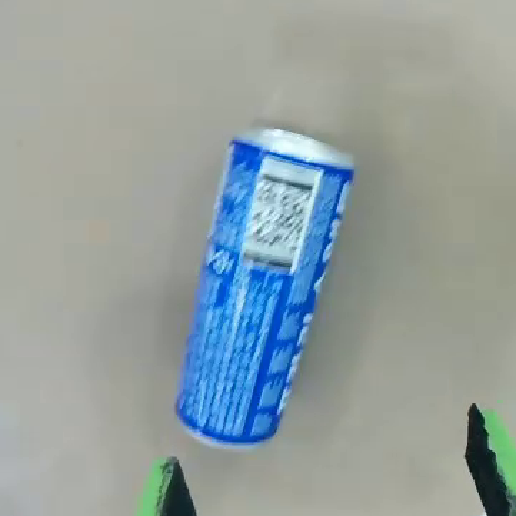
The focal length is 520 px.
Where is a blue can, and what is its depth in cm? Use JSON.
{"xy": [286, 182], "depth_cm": 19.2}
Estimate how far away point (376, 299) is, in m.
0.258
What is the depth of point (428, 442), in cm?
28.6
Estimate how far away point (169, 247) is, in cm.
25.0
